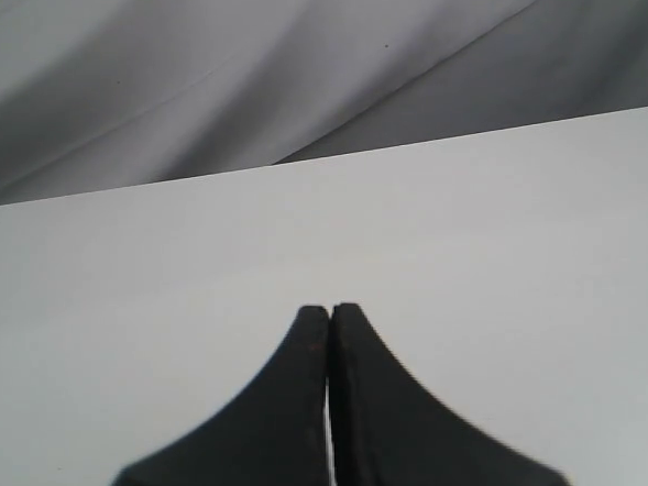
Prompt: how far away is the surface at (495, 394) from the surface at (644, 360)
Measure in centimetres. Answer in JSON.
Response: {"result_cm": 9}

Prompt: how far away is the surface at (507, 374) from the surface at (636, 431)
Measure in centimetres. Answer in JSON.
Response: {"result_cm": 7}

Prompt: how far away is the surface at (261, 114) from the surface at (560, 333)
Measure in centimetres. Answer in JSON.
Response: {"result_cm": 65}

Prompt: Which one is deeper in the image, the surface at (636, 431) or the surface at (507, 374)? Answer in JSON.
Response: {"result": "surface at (507, 374)"}

Prompt: From the camera, how far is the surface at (495, 394)? Measure in centimetres. Answer in JSON.
Response: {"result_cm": 33}

Prompt: More than 200 cm between the camera and the surface at (261, 114)? Answer in JSON.
Response: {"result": false}

Prompt: depth of the surface at (560, 333)
Measure in centimetres. Answer in JSON.
Response: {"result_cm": 36}

